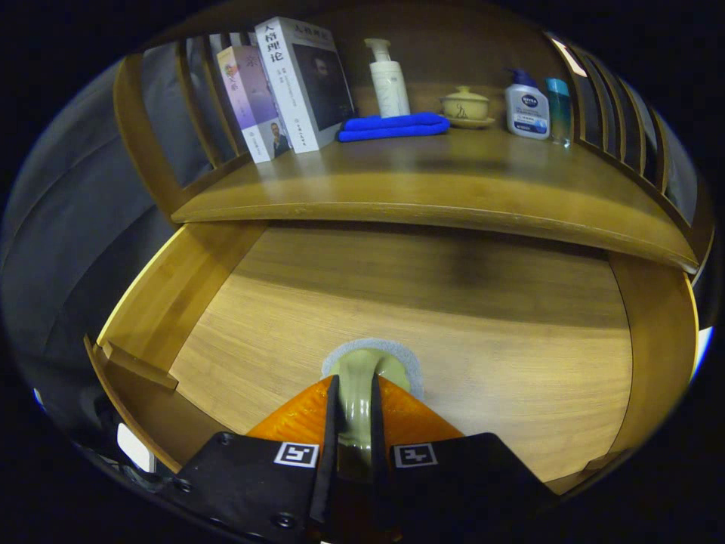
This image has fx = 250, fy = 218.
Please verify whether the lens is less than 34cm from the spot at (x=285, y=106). yes
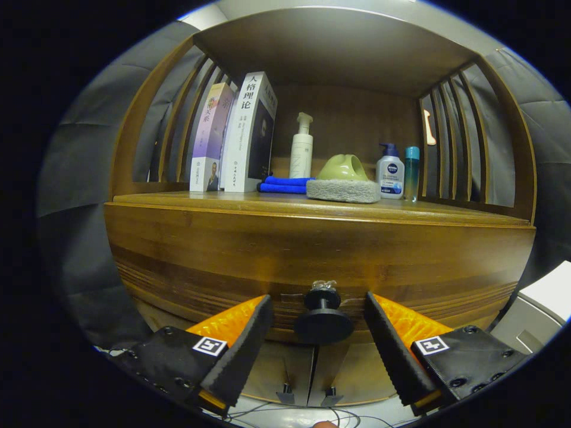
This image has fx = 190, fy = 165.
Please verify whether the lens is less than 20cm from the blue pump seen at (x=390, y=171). no
